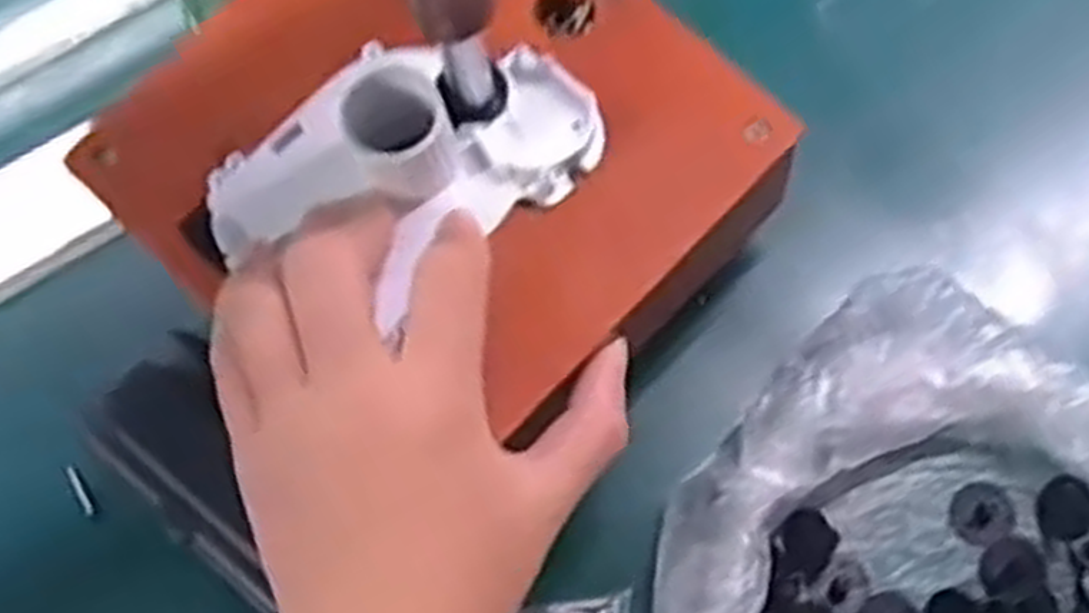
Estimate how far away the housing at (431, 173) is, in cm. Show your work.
Endpoints: (210, 229), (605, 130)
True size ≈ 10.9 cm
Apparent size = √((605 − 210)² + (229 − 130)²) = 407 px
Focal length ≈ 1150 px
Depth = focal length × true size ÷ apparent size = 1150 × 10.9 ÷ 407 = 30.8 cm
